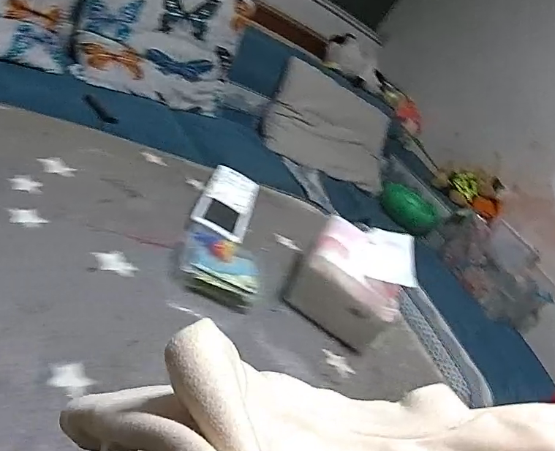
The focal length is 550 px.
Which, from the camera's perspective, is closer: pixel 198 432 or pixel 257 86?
pixel 198 432

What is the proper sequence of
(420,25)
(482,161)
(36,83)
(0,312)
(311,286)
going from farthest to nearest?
(420,25) > (482,161) > (36,83) > (311,286) > (0,312)

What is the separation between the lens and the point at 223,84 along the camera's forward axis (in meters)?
2.032

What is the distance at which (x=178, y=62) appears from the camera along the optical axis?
74.21 inches

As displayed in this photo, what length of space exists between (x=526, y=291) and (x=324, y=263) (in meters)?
1.731

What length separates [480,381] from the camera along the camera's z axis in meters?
1.448

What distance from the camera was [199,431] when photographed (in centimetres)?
14.0

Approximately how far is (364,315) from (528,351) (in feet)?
5.873

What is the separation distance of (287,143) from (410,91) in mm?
1106

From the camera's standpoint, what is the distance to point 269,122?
2192mm

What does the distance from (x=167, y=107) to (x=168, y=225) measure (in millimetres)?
1463

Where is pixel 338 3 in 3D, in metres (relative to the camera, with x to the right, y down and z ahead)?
(0.372, -1.336, 3.039)

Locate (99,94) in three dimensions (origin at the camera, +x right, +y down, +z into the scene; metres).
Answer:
(-0.534, -0.421, 1.587)

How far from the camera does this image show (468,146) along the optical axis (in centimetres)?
253.2

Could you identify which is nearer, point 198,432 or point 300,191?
point 198,432

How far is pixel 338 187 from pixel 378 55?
1.397 m

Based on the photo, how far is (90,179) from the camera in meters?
0.449

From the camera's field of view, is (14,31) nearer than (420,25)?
Yes

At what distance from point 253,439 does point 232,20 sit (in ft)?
6.581

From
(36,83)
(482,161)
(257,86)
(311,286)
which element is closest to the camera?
(311,286)

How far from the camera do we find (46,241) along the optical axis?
1.140ft

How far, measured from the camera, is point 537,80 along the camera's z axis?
2312mm

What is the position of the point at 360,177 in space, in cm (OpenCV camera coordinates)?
(35.3, -21.2, 232.6)
